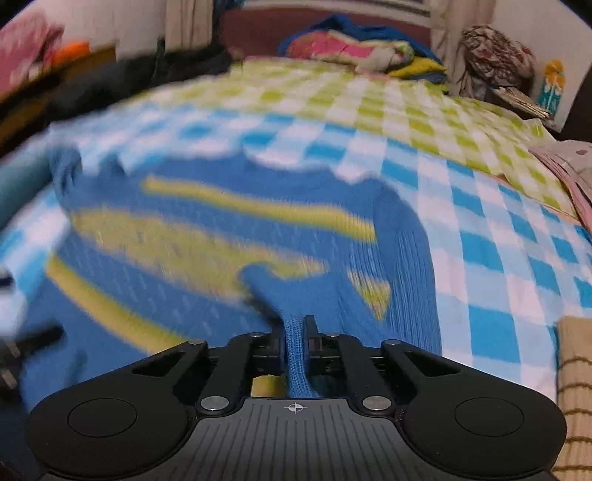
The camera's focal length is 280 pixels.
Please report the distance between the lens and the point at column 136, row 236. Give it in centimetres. The distance between the lens and the point at column 136, row 236 is 23.1cm.
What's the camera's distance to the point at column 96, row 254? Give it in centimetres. The range from the camera to the point at column 96, row 254 is 21.1cm.
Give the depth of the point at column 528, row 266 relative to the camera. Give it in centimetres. Seen from the camera, the point at column 528, row 266 lies at a depth of 24.8cm.
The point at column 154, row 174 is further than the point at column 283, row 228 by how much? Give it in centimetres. Compared with the point at column 283, row 228, the point at column 154, row 174 is farther from the lens by 5.5cm.
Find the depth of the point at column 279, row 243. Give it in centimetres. Seen from the camera, the point at column 279, row 243 lies at a depth of 23.6cm.
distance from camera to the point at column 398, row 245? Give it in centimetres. The point at column 398, row 245 sits 23.5cm from the camera.
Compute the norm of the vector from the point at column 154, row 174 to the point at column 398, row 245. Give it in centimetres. The Euclidean distance from the point at column 154, row 174 to the point at column 398, row 245 measures 29.5cm.
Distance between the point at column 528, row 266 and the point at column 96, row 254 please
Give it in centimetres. The real-world distance between the point at column 528, row 266 and the point at column 96, row 254 is approximately 47.4cm.
